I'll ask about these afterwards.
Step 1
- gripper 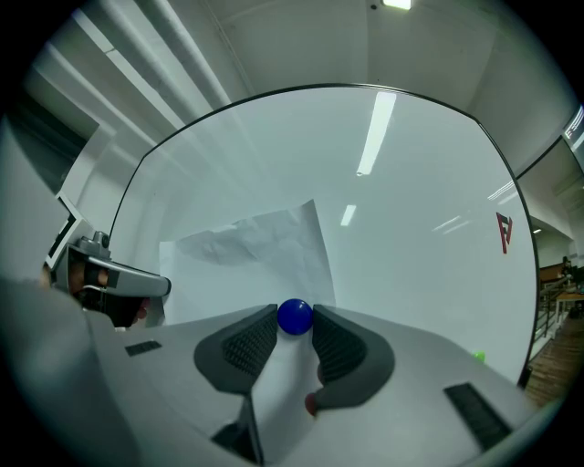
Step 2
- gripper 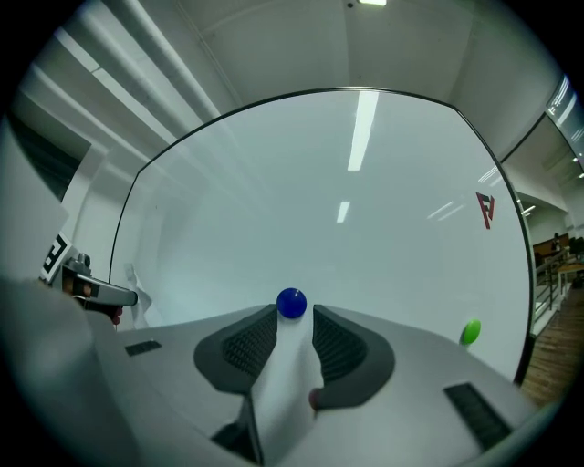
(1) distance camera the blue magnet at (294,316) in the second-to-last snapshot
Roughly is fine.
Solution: approx. 10 cm
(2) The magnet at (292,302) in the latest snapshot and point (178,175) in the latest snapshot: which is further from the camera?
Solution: point (178,175) in the latest snapshot
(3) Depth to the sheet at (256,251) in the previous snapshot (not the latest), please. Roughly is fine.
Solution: approx. 13 cm
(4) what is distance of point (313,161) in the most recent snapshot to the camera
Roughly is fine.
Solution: approx. 17 cm
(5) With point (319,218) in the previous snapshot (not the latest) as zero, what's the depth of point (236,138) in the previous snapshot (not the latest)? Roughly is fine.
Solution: approx. 7 cm
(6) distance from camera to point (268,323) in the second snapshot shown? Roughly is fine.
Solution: approx. 9 cm
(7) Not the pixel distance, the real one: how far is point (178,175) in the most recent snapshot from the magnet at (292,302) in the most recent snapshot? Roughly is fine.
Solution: approx. 35 cm
